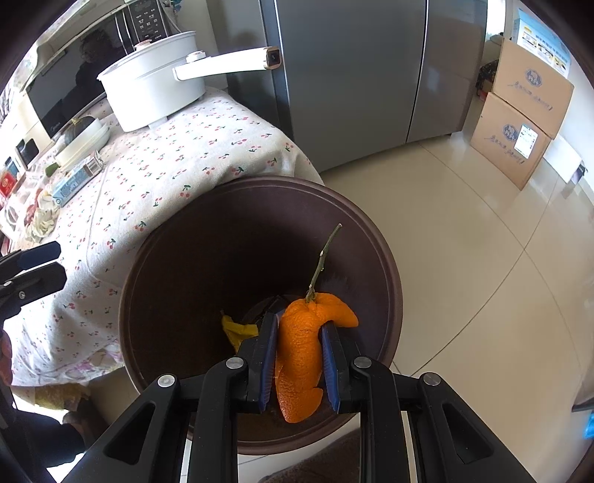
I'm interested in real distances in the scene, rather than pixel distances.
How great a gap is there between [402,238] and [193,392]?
53.9 cm

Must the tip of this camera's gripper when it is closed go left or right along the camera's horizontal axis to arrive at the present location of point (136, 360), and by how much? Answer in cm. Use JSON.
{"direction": "left", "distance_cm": 14.8}

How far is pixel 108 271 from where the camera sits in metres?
0.182

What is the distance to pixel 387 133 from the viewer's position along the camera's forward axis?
55.5 centimetres

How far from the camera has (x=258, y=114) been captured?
54.4 cm

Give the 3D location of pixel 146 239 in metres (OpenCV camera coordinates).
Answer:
(-0.160, -0.023, 0.201)

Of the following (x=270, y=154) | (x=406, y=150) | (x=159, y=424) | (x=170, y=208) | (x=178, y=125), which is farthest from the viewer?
(x=406, y=150)

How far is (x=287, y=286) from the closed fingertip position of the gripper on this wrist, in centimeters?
28.4

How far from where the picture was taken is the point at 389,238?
0.511m

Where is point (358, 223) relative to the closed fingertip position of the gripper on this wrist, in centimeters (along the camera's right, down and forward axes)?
(5.3, -7.1, 7.0)

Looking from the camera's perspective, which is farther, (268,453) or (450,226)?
(450,226)

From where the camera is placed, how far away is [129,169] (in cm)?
24.9

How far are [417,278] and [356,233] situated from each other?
34.0cm

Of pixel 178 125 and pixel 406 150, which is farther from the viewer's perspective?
pixel 406 150

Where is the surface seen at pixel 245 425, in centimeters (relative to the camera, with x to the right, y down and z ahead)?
(-4.2, 13.2, 14.6)

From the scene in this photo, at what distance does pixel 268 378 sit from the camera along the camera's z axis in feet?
0.245

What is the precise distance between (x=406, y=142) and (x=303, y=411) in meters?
0.798

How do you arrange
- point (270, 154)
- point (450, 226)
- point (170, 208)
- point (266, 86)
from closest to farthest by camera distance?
1. point (170, 208)
2. point (270, 154)
3. point (266, 86)
4. point (450, 226)

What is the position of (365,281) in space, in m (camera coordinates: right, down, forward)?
(0.063, 0.019, 0.206)

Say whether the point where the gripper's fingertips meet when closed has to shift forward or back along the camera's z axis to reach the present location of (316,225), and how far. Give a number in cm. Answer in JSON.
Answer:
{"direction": "forward", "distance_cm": 11.6}

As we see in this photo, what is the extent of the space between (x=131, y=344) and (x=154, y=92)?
0.425m

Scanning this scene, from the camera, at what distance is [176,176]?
0.688 ft

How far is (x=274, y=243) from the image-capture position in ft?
0.997

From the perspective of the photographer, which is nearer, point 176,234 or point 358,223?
point 358,223

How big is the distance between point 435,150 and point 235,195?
0.811 m

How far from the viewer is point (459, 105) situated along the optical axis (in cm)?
57.4

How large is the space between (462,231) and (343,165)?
397 mm
